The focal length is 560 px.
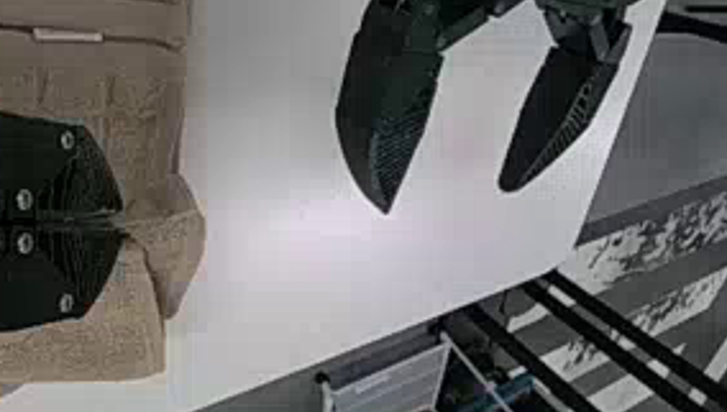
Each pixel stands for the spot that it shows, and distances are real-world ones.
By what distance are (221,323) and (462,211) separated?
23.1 centimetres

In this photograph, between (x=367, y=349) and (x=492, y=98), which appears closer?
(x=492, y=98)

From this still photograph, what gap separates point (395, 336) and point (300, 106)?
1.789 meters

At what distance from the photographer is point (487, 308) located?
2.289m

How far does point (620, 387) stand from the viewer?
3.915 m

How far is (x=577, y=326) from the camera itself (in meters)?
2.165

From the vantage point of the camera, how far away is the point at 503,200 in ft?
1.738

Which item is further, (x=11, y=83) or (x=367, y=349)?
(x=367, y=349)

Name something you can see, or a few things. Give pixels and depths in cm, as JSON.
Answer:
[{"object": "towel", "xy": [121, 78], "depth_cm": 26.9}]

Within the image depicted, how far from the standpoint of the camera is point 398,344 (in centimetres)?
209.5

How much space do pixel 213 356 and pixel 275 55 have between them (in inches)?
9.21

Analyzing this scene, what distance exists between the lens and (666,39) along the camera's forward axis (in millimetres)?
2069

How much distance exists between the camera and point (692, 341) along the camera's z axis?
4310mm

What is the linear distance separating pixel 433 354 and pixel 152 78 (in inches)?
78.54

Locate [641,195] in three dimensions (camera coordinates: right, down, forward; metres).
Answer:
(1.217, -0.043, 2.578)

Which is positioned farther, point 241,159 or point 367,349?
point 367,349

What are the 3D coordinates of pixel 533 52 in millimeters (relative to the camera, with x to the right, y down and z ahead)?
(133, -121, 456)

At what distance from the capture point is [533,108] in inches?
12.34
